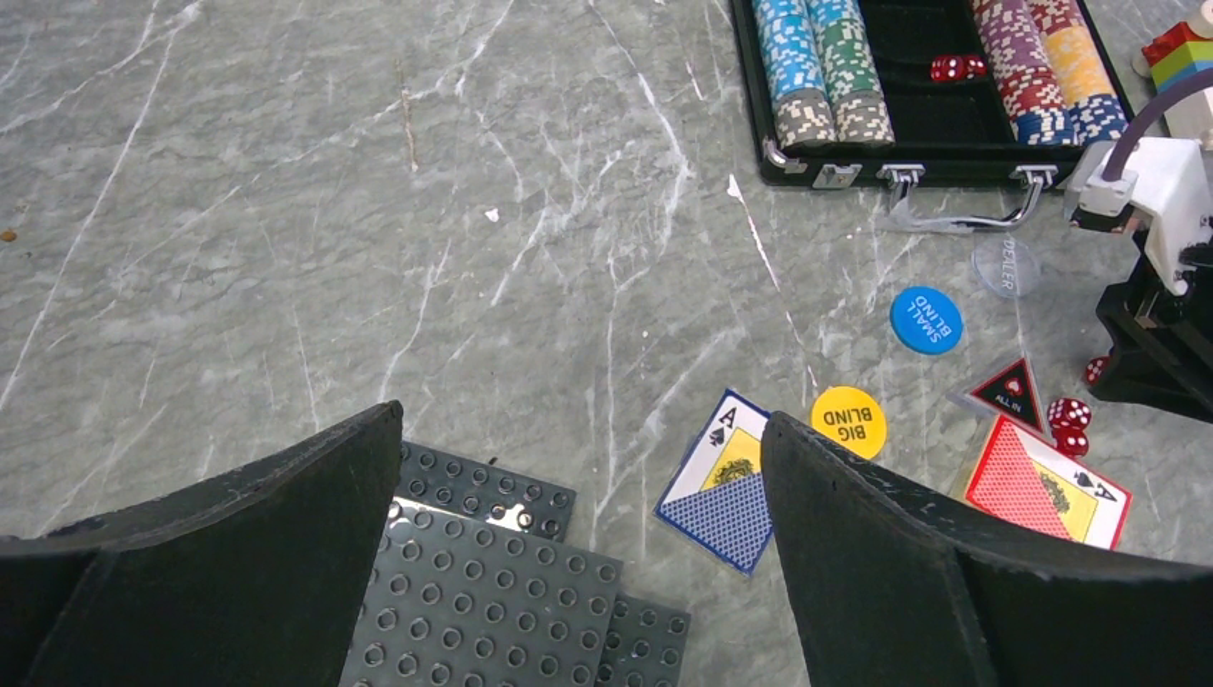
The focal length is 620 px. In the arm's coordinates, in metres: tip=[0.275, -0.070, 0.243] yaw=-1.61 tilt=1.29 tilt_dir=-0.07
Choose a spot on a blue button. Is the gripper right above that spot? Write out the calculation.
Blue button: at (924, 315)
Where the gripper would land: (559, 529)
Gap right in the picture ~ 0.249 m
Gap up in the picture ~ 0.148 m
Picture right, in the arm's axes = (cos(yaw), sin(yaw)) = (cos(-1.61), sin(-1.61)) = (-0.039, -0.999)
Picture up, in the arm's axes = (-sin(yaw), cos(yaw)) = (0.999, -0.039)
Move = gap right * picture right + gap up * picture up = 0.249 * (-0.039, -0.999) + 0.148 * (0.999, -0.039) = (0.138, -0.255) m
Target = tip + move = (0.275, -0.070) + (0.138, -0.255) = (0.413, -0.325) m
Length of the move = sqrt(0.138**2 + (-0.255)**2) = 0.290 m
Lined up (within 0.02 m)? 0.290 >= 0.02, so no
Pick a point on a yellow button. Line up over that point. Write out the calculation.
Yellow button: at (848, 415)
Where the gripper would land: (559, 529)
Gap right in the picture ~ 0.184 m
Gap up in the picture ~ 0.073 m
Picture right, in the arm's axes = (cos(yaw), sin(yaw)) = (cos(-1.61), sin(-1.61)) = (-0.039, -0.999)
Picture up, in the arm's axes = (-sin(yaw), cos(yaw)) = (0.999, -0.039)
Move = gap right * picture right + gap up * picture up = 0.184 * (-0.039, -0.999) + 0.073 * (0.999, -0.039) = (0.066, -0.187) m
Target = tip + move = (0.275, -0.070) + (0.066, -0.187) = (0.341, -0.257) m
Length of the move = sqrt(0.066**2 + (-0.187)**2) = 0.198 m
Lined up already (within 0.02 m)? 0.198 >= 0.02, so no
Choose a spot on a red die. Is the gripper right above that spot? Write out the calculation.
Red die: at (1067, 408)
Where the gripper would land: (559, 529)
Gap right in the picture ~ 0.331 m
Gap up in the picture ~ 0.080 m
Picture right, in the arm's axes = (cos(yaw), sin(yaw)) = (cos(-1.61), sin(-1.61)) = (-0.039, -0.999)
Picture up, in the arm's axes = (-sin(yaw), cos(yaw)) = (0.999, -0.039)
Move = gap right * picture right + gap up * picture up = 0.331 * (-0.039, -0.999) + 0.080 * (0.999, -0.039) = (0.067, -0.334) m
Target = tip + move = (0.275, -0.070) + (0.067, -0.334) = (0.342, -0.404) m
Length of the move = sqrt(0.067**2 + (-0.334)**2) = 0.341 m
Lined up (within 0.02 m)? 0.341 >= 0.02, so no
